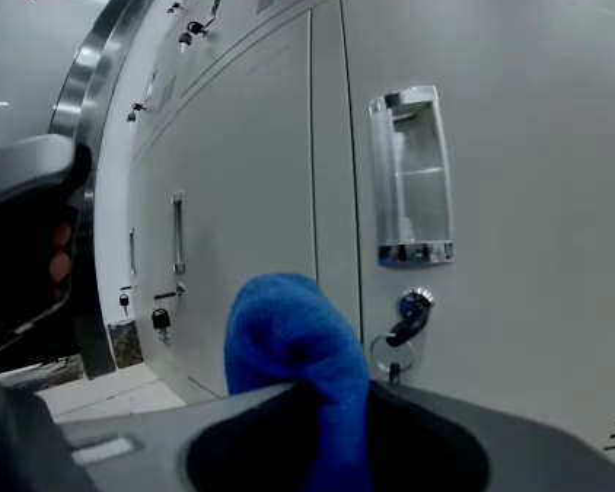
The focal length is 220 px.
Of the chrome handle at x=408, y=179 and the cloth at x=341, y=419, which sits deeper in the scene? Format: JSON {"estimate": "chrome handle"}
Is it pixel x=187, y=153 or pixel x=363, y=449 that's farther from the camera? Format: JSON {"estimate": "pixel x=187, y=153"}
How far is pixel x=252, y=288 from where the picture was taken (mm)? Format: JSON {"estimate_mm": 105}
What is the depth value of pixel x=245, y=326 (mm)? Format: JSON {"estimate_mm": 94}
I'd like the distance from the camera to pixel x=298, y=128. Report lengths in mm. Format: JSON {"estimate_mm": 165}
